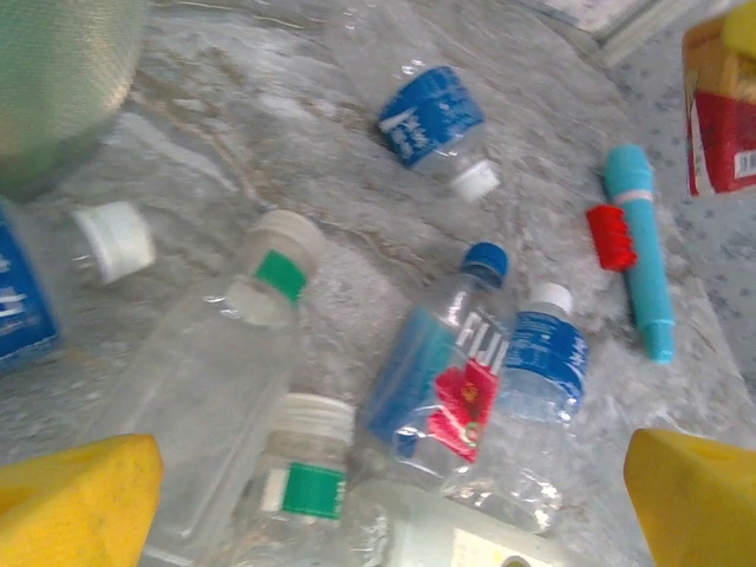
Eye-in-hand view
How far to the left or right of where the gripper is pointing is the Fiji bottle seen at (443,366)?
[A] right: 2.8 cm [B] left: 2.8 cm
=> A
From the tips of the fingers, how far forward along the approach axis is the Fiji bottle seen at (443,366)?
[A] 18.6 cm [B] 9.1 cm [C] 13.0 cm [D] 26.6 cm
=> C
